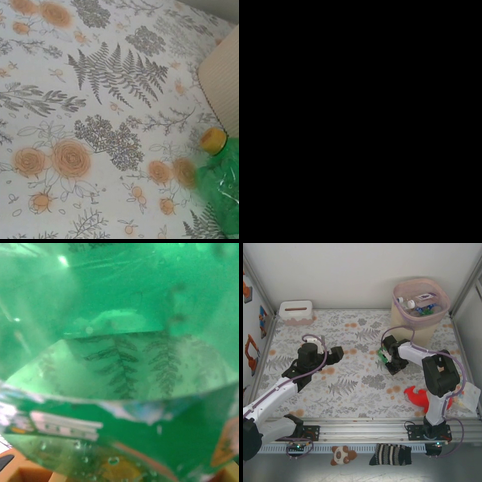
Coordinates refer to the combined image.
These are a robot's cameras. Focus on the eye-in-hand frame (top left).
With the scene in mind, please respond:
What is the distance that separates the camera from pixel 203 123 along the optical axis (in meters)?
0.46

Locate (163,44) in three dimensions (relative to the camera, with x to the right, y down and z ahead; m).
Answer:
(0.066, -0.113, 0.506)

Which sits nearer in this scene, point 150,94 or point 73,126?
point 73,126

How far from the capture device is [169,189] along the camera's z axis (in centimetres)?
37.1

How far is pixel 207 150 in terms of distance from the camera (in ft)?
1.29

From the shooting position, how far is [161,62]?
48.0 centimetres

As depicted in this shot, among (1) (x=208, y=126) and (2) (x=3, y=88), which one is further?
(1) (x=208, y=126)

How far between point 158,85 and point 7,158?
0.768ft

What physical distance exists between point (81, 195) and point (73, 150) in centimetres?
4.6

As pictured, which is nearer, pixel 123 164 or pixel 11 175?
pixel 11 175

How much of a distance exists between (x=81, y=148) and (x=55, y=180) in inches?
1.85

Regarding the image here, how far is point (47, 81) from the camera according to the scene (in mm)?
359

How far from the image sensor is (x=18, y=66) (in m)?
0.35

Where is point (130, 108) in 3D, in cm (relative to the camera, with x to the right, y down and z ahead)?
(1.3, -1.3, 40.2)

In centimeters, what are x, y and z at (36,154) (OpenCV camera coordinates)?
(-7.7, 3.2, 30.9)

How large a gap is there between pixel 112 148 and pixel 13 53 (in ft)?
0.48

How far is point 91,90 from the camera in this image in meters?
0.39

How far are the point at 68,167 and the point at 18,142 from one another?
2.07 inches

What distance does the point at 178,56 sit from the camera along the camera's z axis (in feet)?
1.68

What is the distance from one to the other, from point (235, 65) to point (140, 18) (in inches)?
6.26

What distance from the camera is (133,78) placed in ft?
1.42

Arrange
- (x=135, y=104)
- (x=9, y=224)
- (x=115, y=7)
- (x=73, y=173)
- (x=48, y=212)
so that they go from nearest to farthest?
(x=9, y=224) → (x=48, y=212) → (x=73, y=173) → (x=135, y=104) → (x=115, y=7)

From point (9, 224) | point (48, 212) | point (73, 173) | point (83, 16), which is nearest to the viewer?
point (9, 224)
